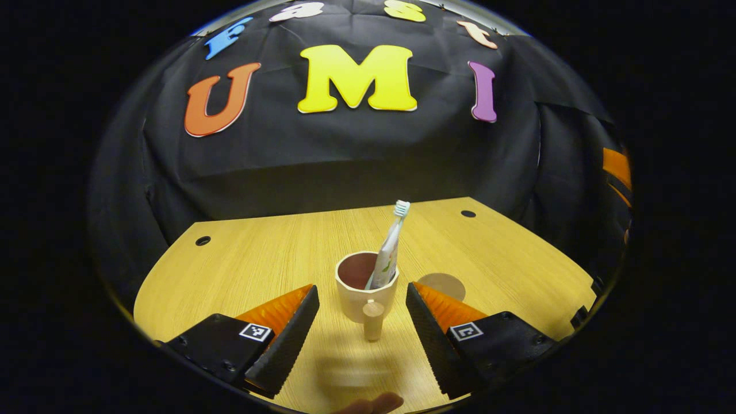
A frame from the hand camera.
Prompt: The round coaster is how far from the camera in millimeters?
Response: 256 millimetres

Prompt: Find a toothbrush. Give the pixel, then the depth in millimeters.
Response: (400, 208), 186 millimetres

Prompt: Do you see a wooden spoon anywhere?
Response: Nope

